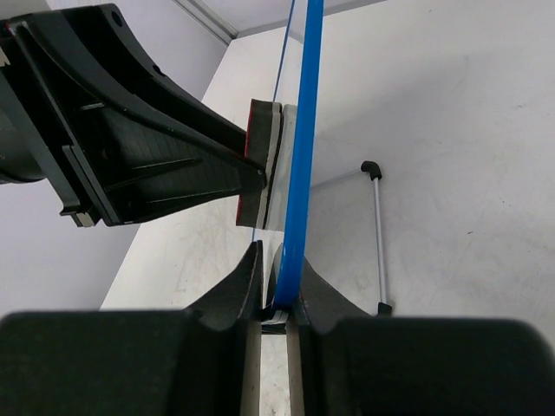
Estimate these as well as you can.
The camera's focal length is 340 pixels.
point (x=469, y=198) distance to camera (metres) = 0.26
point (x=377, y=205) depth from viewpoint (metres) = 0.32
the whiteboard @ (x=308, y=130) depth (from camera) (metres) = 0.10
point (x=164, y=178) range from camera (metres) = 0.18
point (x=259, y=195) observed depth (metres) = 0.20
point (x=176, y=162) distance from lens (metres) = 0.18
